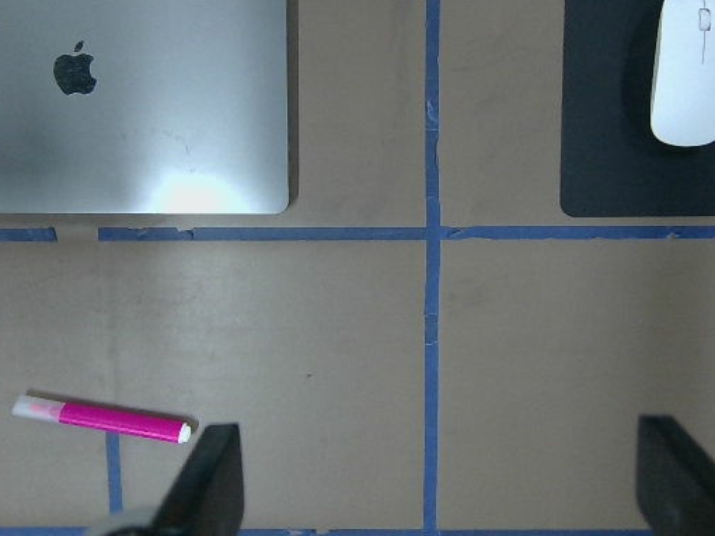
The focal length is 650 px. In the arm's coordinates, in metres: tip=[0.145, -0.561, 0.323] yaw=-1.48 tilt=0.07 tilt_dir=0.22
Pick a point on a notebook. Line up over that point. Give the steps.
Notebook: pixel (111, 44)
Spot straight below the gripper: (409, 260)
Offset right in the picture: about -0.207 m
Offset up in the picture: about 0.158 m
Picture right, in the arm's axes = (cos(yaw), sin(yaw)) = (cos(-1.48), sin(-1.48)) = (0.091, -0.996)
Picture up, in the arm's axes = (-sin(yaw), cos(yaw)) = (0.996, 0.091)
Move = offset right * picture right + offset up * picture up = -0.207 * (0.091, -0.996) + 0.158 * (0.996, 0.091) = (0.139, 0.221) m
New position = tip + move = (0.145, -0.561) + (0.139, 0.221) = (0.284, -0.340) m
Length of the move = sqrt(0.139^2 + 0.221^2) = 0.261 m
Lined up before moving (within 0.02 m)? 0.261 >= 0.02, so no
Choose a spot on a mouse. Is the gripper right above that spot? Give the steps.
Mouse: pixel (697, 72)
Spot straight below the gripper: (409, 260)
Offset right in the picture: about 0.195 m
Offset up in the picture: about 0.128 m
Picture right, in the arm's axes = (cos(yaw), sin(yaw)) = (cos(-1.48), sin(-1.48)) = (0.091, -0.996)
Picture up, in the arm's axes = (-sin(yaw), cos(yaw)) = (0.996, 0.091)
Move = offset right * picture right + offset up * picture up = 0.195 * (0.091, -0.996) + 0.128 * (0.996, 0.091) = (0.145, -0.183) m
New position = tip + move = (0.145, -0.561) + (0.145, -0.183) = (0.290, -0.744) m
Length of the move = sqrt(0.145^2 + (-0.183)^2) = 0.233 m
Lined up (within 0.02 m)? 0.233 >= 0.02, so no
